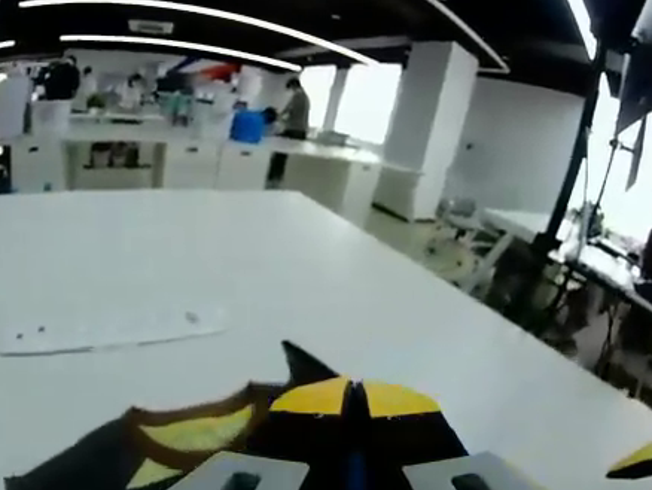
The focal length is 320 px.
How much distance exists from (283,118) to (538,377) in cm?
446.8

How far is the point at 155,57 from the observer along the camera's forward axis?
4.759m

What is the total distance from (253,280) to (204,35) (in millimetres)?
6647

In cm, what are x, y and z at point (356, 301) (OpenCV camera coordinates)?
(4.6, 8.6, 47.5)

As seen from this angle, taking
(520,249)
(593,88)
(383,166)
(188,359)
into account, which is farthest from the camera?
(383,166)

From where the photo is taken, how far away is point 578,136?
49.3 cm

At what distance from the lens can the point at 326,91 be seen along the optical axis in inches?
231.21

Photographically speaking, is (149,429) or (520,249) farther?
(520,249)

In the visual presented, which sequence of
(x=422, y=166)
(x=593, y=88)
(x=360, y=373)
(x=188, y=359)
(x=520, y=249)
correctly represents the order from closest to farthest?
(x=188, y=359), (x=360, y=373), (x=593, y=88), (x=520, y=249), (x=422, y=166)

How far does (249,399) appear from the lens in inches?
10.06

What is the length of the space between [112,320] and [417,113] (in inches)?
172.37

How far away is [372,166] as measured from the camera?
298.1 centimetres

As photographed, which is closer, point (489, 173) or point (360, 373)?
point (360, 373)

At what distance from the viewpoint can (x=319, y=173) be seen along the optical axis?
10.303ft

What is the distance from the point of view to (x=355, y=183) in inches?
114.94

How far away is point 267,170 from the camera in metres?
2.350

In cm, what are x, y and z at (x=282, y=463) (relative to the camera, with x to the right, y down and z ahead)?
(-1.1, 4.9, 5.8)

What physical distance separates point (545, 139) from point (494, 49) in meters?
1.458

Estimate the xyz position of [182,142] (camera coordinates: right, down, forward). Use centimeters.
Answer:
(-97.7, -68.5, 189.9)

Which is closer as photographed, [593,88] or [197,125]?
[593,88]

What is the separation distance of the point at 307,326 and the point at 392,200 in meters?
3.910

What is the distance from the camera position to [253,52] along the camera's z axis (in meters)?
5.786

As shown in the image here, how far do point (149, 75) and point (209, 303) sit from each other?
21.046ft
